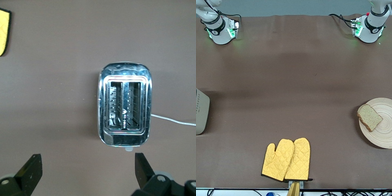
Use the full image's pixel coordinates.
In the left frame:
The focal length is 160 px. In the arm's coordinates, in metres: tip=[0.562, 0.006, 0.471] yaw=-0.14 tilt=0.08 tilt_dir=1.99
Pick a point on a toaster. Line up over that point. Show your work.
Toaster: pixel (125, 104)
Spot straight below the gripper: (98, 114)
Gap right in the image ≈ 0.078 m
Gap up in the image ≈ 0.028 m
Image right, in the arm's axes = (cos(yaw), sin(yaw)) = (cos(-0.14), sin(-0.14)) = (0.990, -0.140)
Image up, in the arm's axes = (-sin(yaw), cos(yaw)) = (0.140, 0.990)
Move = gap right × image right + gap up × image up = 0.078 × (0.990, -0.140) + 0.028 × (0.140, 0.990) = (0.081, 0.017) m
New position = tip + move = (0.562, 0.006) + (0.081, 0.017) = (0.643, 0.023) m
Distance to move = √(0.081² + 0.017²) = 0.083 m
Lined up before the move (within 0.02 m)? 0.083 ≥ 0.02, so no
